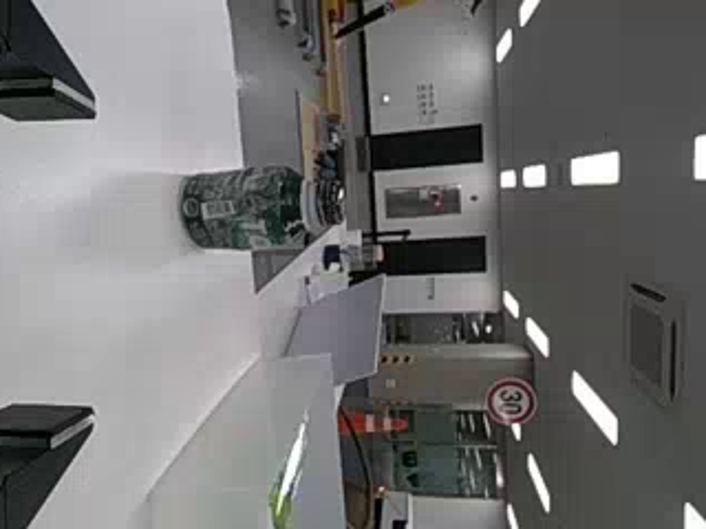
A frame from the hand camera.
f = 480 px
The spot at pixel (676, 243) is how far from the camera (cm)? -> 349.9 cm.
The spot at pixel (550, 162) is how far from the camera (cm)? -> 668.7 cm.
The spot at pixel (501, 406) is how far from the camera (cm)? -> 481.6 cm.
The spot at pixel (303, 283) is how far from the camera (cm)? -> 132.5 cm.
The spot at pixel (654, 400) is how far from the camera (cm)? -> 388.3 cm.
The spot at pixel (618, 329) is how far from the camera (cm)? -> 454.8 cm.
